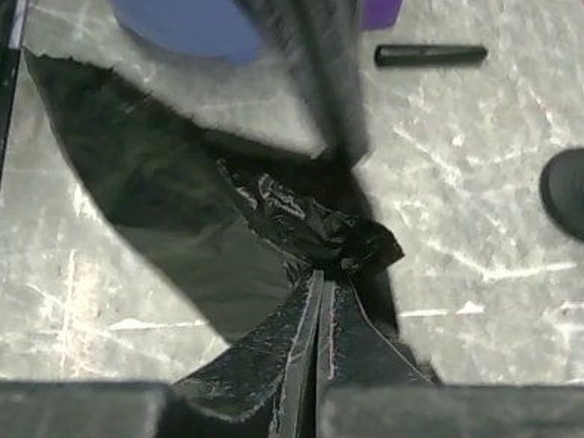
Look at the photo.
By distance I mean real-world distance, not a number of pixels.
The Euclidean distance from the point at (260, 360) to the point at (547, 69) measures 66.6 cm.
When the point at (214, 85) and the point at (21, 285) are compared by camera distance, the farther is the point at (214, 85).
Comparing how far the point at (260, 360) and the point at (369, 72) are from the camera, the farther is the point at (369, 72).
